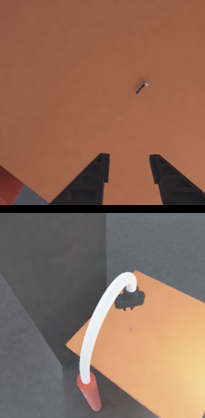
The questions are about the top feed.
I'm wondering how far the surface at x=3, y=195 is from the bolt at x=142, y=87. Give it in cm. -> The 3D distance between the bolt at x=142, y=87 and the surface at x=3, y=195 comes to 33.0 centimeters.
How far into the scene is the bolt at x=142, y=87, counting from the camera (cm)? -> The bolt at x=142, y=87 appears at a camera distance of 29.5 centimeters.
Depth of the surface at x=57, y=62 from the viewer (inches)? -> In camera coordinates, the surface at x=57, y=62 has a depth of 11.7 inches.
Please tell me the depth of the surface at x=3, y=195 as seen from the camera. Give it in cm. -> In camera coordinates, the surface at x=3, y=195 has a depth of 37.7 centimeters.
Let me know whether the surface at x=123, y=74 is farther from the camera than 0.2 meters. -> yes
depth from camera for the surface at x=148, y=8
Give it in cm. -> Relative to the camera, the surface at x=148, y=8 sits at a depth of 26.2 centimeters.
